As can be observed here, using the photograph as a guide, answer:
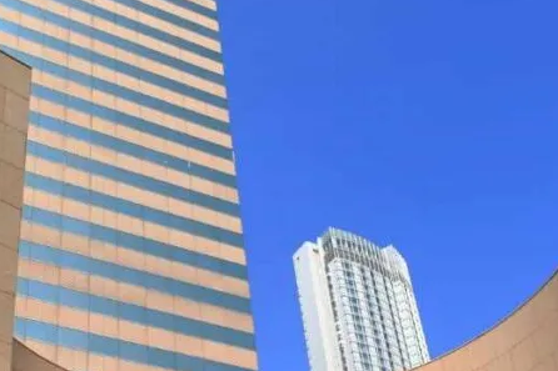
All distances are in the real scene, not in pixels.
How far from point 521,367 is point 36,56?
51.3m

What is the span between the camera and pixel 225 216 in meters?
66.6

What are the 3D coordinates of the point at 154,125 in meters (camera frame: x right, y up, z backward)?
(-9.62, 4.62, -67.88)

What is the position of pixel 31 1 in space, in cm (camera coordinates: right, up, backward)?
(-1912, 1422, -6793)

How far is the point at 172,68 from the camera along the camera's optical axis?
74542mm

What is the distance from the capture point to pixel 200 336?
57.1m

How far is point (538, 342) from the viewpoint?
67.0 feet

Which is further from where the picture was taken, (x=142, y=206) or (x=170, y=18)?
(x=170, y=18)

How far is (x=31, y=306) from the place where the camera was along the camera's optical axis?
166ft

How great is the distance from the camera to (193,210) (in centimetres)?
6460

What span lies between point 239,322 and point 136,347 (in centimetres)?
942

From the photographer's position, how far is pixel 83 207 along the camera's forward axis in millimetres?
57925

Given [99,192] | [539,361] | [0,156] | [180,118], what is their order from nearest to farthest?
[0,156], [539,361], [99,192], [180,118]

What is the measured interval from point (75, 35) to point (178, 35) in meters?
12.1

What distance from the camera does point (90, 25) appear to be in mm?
70871

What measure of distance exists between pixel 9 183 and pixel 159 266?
4300 centimetres

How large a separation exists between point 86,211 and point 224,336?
12.5m

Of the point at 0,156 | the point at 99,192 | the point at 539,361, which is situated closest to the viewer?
the point at 0,156

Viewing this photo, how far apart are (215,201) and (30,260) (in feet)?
59.2

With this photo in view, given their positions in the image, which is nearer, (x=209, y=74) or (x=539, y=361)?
(x=539, y=361)

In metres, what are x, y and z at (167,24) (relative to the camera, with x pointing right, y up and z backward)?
(-9.95, 14.14, -78.53)

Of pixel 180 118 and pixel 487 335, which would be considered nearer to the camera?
pixel 487 335

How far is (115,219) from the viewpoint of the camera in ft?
194
